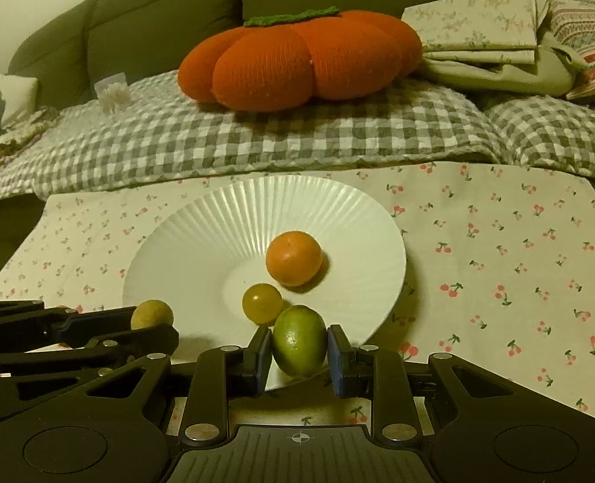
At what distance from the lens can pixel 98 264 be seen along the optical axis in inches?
12.87

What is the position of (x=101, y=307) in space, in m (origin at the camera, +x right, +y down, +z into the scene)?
(-0.188, 0.062, 0.278)

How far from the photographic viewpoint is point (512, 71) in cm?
39.0

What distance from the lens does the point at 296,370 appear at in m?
0.125

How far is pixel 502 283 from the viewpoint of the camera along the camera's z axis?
0.749ft

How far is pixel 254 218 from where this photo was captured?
0.304 metres

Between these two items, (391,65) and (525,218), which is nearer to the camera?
(525,218)

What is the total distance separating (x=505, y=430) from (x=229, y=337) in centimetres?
19.5

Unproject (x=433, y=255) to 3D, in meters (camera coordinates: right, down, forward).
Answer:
(0.113, 0.011, 0.264)

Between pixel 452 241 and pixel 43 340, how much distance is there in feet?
1.016

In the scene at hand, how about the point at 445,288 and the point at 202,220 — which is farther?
the point at 202,220

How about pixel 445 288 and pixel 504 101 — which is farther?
pixel 504 101

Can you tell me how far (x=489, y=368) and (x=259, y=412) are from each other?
150 mm

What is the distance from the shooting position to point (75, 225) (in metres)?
0.403

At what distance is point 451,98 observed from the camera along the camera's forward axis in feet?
1.360

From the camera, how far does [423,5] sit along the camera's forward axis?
0.554 meters

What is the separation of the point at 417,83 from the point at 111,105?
58.5 cm

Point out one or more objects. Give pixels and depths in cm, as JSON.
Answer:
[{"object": "small green lime", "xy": [300, 340], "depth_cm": 12.7}, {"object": "ribbed white plate", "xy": [193, 248], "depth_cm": 28.3}, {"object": "tan round fruit", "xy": [151, 314], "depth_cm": 16.7}]
